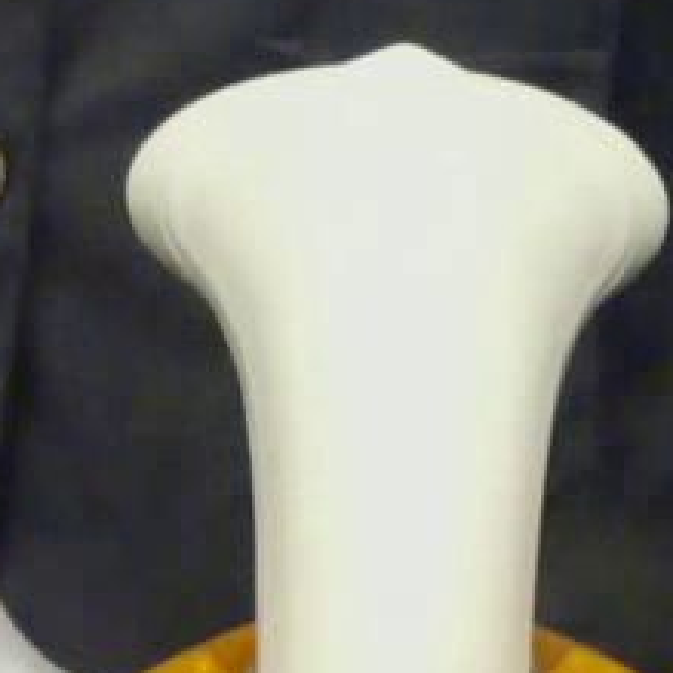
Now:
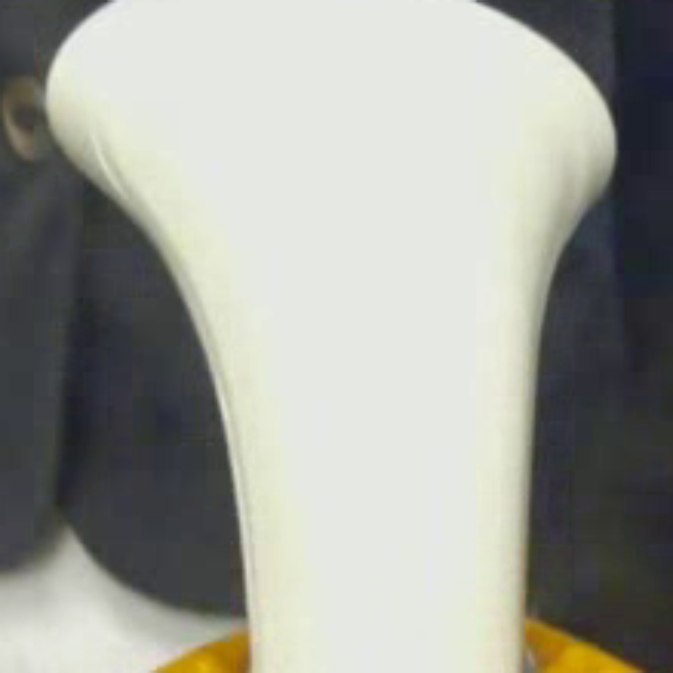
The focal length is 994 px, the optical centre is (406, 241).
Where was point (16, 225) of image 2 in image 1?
out of view
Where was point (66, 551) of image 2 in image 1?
out of view
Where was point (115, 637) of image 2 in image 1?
out of view
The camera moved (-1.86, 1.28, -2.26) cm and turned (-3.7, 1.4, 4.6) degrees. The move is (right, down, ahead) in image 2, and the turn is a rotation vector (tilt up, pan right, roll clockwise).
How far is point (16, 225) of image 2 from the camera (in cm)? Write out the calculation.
Same point in image 1: out of view, so can't triangulate
Depth by eye ~ 31.2 cm
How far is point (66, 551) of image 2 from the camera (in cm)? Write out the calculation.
Same point in image 1: out of view, so can't triangulate
Depth by eye ~ 33.2 cm
